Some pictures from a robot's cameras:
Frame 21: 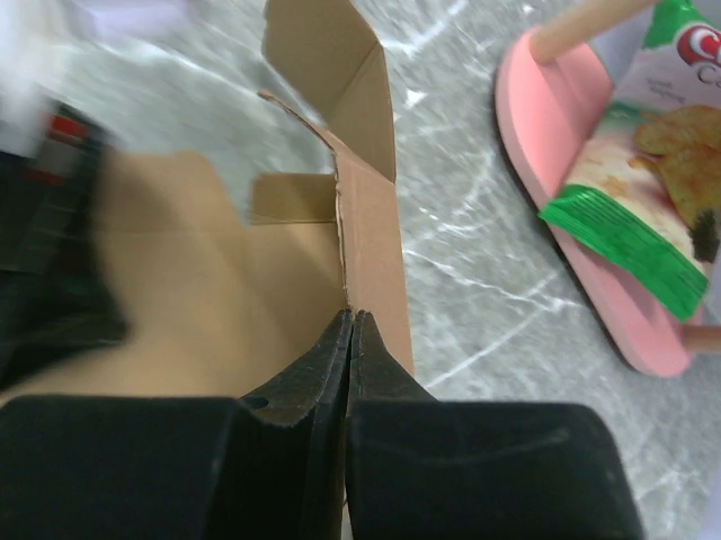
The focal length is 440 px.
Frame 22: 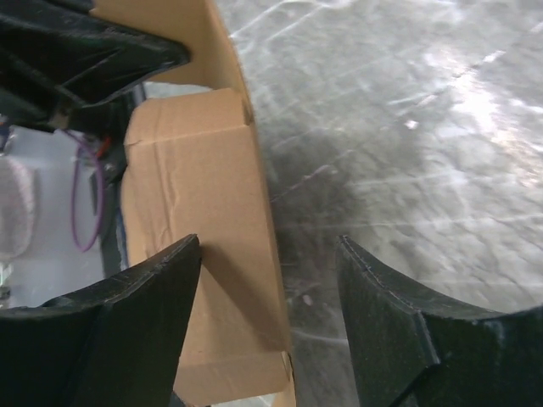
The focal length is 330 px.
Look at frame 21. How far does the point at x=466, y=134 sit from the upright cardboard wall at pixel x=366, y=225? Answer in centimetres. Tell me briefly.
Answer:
My estimate is 25 centimeters.
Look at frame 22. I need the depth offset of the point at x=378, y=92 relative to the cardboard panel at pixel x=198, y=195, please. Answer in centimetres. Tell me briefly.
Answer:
It's 8 centimeters deeper.
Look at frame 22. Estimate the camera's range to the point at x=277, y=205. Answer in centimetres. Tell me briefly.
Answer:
Depth: 28 centimeters.
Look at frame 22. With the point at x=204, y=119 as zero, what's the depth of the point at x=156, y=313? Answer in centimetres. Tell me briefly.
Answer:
My estimate is -6 centimeters.
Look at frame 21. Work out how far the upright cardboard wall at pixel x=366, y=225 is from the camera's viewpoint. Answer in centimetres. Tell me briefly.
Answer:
It's 16 centimeters away.
